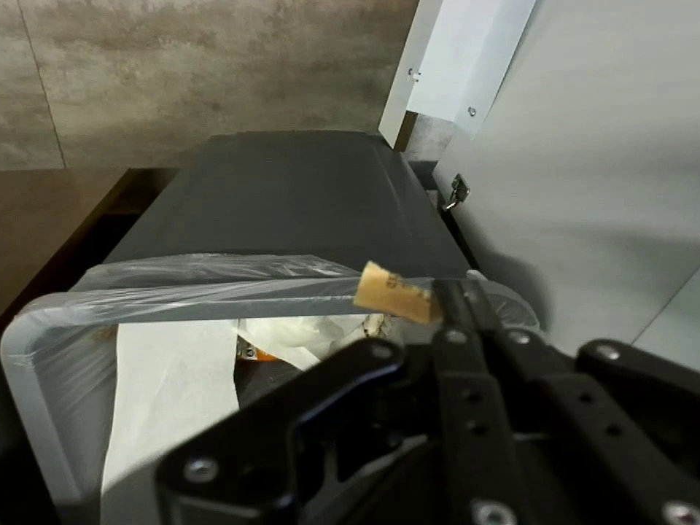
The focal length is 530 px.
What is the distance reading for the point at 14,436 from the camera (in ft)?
1.59

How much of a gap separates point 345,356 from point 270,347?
0.48 meters

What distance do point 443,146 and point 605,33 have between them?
0.36m

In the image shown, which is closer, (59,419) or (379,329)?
(59,419)

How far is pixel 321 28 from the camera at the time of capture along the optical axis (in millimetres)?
779

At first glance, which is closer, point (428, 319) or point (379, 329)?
point (428, 319)

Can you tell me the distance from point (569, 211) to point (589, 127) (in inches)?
3.03

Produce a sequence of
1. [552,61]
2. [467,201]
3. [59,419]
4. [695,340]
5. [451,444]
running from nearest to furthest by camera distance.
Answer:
[451,444]
[695,340]
[59,419]
[552,61]
[467,201]

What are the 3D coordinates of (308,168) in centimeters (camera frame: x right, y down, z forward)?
(-5.3, -11.9, 67.6)

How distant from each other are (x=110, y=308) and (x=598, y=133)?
1.312 feet

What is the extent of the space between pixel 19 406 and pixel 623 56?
55.0 centimetres

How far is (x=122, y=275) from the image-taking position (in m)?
0.41

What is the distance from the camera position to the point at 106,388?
0.46 m

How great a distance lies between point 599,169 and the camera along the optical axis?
422 mm

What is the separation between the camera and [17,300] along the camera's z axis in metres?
0.48

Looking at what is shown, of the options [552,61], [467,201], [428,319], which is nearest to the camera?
[428,319]

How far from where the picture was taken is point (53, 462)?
433 millimetres

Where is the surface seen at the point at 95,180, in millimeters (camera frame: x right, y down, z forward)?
(-348, -112, 738)

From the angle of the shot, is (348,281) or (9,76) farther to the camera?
(9,76)

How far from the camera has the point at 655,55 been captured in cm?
40.4

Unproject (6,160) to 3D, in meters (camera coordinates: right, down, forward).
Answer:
(-0.545, -0.162, 0.860)

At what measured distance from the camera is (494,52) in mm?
693

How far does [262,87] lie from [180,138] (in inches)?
6.18
